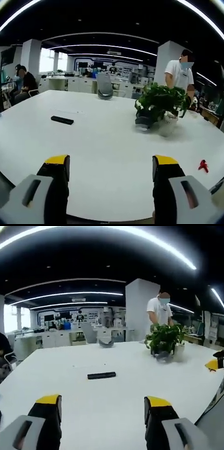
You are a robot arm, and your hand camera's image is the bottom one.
Between the big white table located at (128, 391) and the spot at (37, 408), the more distant from the lens is the big white table located at (128, 391).
Taking depth into account, the black remote control located at (101, 375) and the big white table located at (128, 391) are 0.17m apart.
From the lens, the black remote control located at (101, 375) is about 0.51m away.
Between the spot at (46, 298) and the spot at (110, 333), the one that lies farther from the camera is the spot at (46, 298).
In this photo, of the spot at (35, 352) and the spot at (89, 335), the one closer to the camera is the spot at (35, 352).
The photo places the spot at (63, 304) at a depth of 4.99m.
